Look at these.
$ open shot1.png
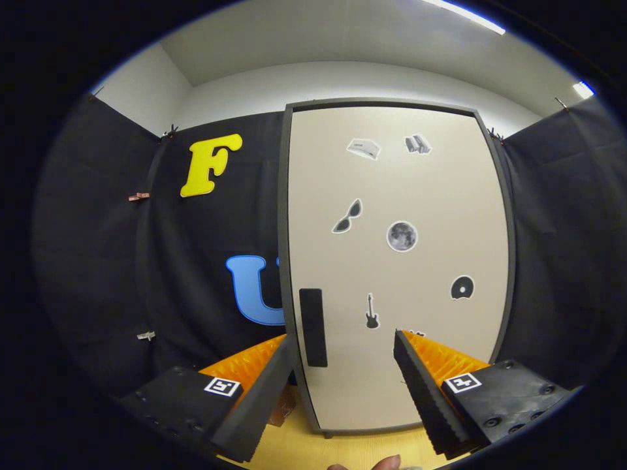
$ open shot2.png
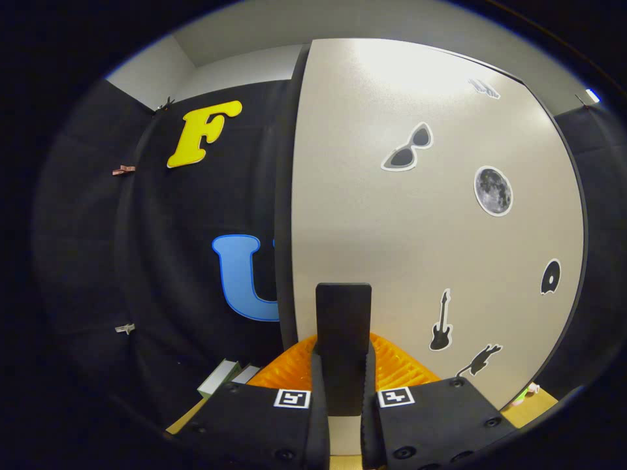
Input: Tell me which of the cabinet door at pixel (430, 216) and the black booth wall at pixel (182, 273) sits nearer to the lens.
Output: the cabinet door
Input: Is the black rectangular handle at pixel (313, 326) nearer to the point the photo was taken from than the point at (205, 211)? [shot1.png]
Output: yes
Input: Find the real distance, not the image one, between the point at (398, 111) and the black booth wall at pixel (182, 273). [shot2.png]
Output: 75.5 cm
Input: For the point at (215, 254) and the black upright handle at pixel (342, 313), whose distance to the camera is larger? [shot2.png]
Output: the point at (215, 254)
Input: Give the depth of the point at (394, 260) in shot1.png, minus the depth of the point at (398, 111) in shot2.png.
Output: 13.0 cm
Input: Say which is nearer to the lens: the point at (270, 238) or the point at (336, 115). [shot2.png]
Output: the point at (336, 115)
